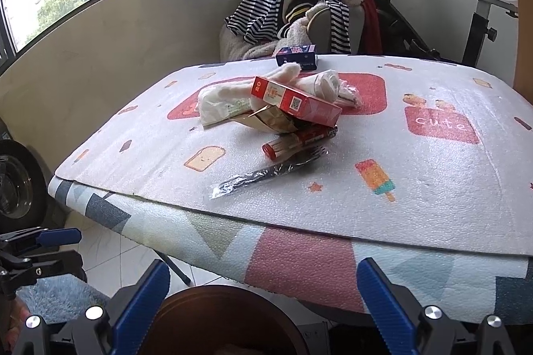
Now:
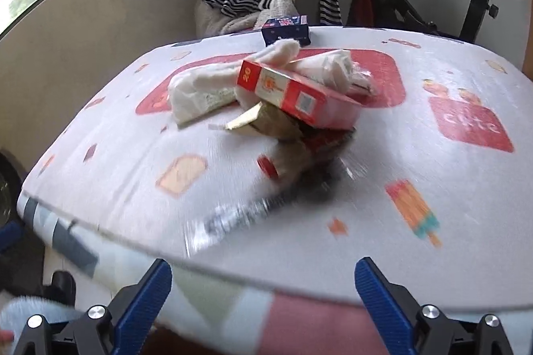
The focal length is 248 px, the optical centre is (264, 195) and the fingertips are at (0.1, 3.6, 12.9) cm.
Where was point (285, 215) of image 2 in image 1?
[278, 180]
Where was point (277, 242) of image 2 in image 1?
[271, 195]
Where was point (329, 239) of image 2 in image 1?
[308, 194]
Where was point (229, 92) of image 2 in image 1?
[245, 103]
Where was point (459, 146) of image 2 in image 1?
[425, 139]
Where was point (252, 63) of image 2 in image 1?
[262, 78]
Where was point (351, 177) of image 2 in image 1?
[330, 158]
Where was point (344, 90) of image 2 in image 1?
[331, 100]
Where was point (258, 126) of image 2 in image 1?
[263, 121]
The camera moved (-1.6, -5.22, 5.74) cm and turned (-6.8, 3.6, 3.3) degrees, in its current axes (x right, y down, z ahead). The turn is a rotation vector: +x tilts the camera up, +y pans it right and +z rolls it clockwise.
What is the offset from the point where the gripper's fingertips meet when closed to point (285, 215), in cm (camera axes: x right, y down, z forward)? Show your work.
Same point in image 1: (278, 180)
Lens distortion: small
Corrected for the turn = (278, 180) rotated by (6.8, -3.6, -3.3) degrees = (261, 150)
Disparity in y = 150 - 215 = -65 px
Pixels from centre = 150 - 195 = -45 px
Depth = (focal length × move down - pixels from centre × move ahead) / disparity = (248 × (-5.22) - (-45) × 5.74) / (-65) = (-1294.56 - (-258.3)) / (-65) = -1036.26 / (-65) = 15.9 cm
Right of the camera = (x - centre x) × depth / focal length = (285 - 264) × 15.9 / 248 = 1.3 cm
Down from the camera = (y - centre y) × depth / focal length = (215 - 195) × 15.9 / 248 = 1.3 cm
Offset = (right, down, depth) - fingertips = (1.3, 1.3, 15.9) - (0.1, 3.6, 12.9) = (1.2, -2.3, 3.0) cm
Would closing now pinch that exact spot? no
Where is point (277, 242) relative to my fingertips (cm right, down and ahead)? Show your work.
Same point in image 1: (271, 195)
Lens distortion: small
Corrected for the turn = (271, 195) rotated by (6.8, -3.6, -3.3) degrees = (255, 165)
Disparity in y = 165 - 242 = -77 px
Pixels from centre = 165 - 195 = -30 px
Depth = (focal length × move down - pixels from centre × move ahead) / disparity = (248 × (-5.22) - (-30) × 5.74) / (-77) = (-1294.56 - (-172.2)) / (-77) = -1122.36 / (-77) = 14.6 cm
Right of the camera = (x - centre x) × depth / focal length = (277 - 264) × 14.6 / 248 = 0.8 cm
Down from the camera = (y - centre y) × depth / focal length = (242 - 195) × 14.6 / 248 = 2.8 cm
Offset = (right, down, depth) - fingertips = (0.8, 2.8, 14.6) - (0.1, 3.6, 12.9) = (0.7, -0.8, 1.7) cm
Would closing now pinch that exact spot? no
